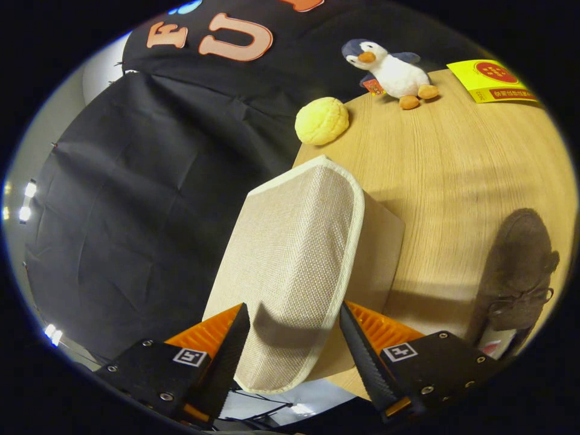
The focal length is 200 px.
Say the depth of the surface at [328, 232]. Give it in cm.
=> It's about 14.5cm away.
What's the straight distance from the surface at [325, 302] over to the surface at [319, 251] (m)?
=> Straight line: 0.045m.
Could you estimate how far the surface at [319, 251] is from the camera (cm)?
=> I'd estimate 13.8cm.
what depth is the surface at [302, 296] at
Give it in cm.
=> That's 12.6cm.
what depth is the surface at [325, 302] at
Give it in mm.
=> 130mm, roughly.
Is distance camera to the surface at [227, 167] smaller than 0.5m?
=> No.
